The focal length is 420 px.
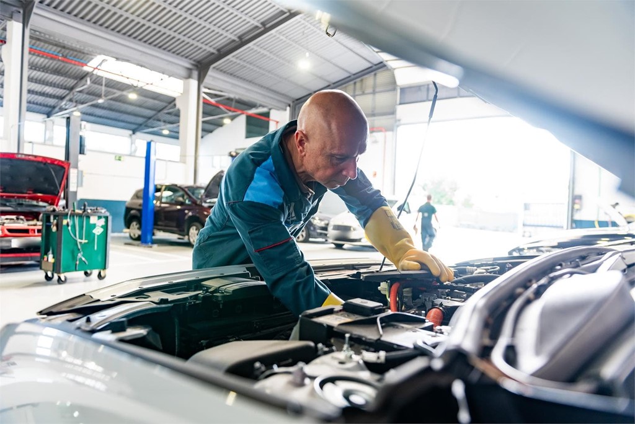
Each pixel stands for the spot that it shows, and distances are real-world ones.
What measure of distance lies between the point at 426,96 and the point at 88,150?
9.69 m

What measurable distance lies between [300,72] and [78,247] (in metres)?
9.47

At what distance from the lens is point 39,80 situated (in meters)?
14.0

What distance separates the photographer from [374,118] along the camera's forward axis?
14.6 m

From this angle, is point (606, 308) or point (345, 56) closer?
point (606, 308)

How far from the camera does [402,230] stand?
2018 mm

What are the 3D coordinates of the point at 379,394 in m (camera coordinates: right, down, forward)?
(0.08, 0.23, 0.54)

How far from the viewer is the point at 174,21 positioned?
9.75 m

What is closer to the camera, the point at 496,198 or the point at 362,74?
the point at 362,74

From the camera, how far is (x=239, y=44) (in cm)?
1105

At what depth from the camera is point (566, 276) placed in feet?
3.32

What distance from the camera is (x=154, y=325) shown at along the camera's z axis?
1.28m

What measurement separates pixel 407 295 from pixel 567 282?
869 mm

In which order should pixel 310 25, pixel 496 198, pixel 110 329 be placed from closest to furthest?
pixel 110 329 → pixel 310 25 → pixel 496 198

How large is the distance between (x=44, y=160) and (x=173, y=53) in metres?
6.53

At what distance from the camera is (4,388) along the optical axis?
3.36 feet

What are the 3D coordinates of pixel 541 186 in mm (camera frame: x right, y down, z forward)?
(5670, -635, 10711)

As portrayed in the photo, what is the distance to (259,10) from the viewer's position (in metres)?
10.0

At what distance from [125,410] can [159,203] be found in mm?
8774

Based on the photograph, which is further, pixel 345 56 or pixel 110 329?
pixel 345 56

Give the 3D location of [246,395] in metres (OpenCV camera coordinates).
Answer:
(-0.11, 0.27, 0.63)

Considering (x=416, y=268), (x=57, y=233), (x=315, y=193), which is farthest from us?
(x=57, y=233)

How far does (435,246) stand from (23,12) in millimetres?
9606
